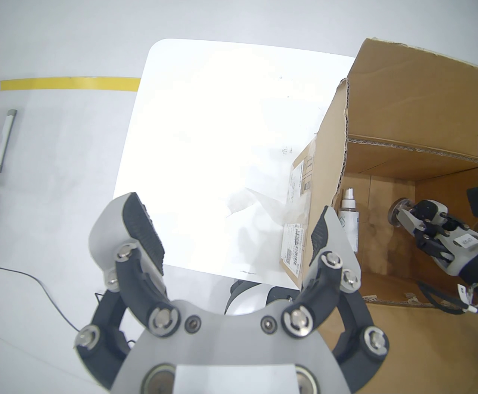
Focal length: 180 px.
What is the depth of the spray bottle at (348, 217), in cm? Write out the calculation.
Real size ≈ 12.0 cm
Endpoints: (343, 194), (357, 251)
Size in the image = sqrt((357 - 343)^2 + (251 - 194)^2) = 59 px
Distance from the camera = focal length * real size / size in the image = 180 * 12.0 / 59 = 36.6 cm
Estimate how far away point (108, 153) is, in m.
1.108
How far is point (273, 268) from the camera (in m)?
0.402
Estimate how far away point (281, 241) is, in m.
0.408
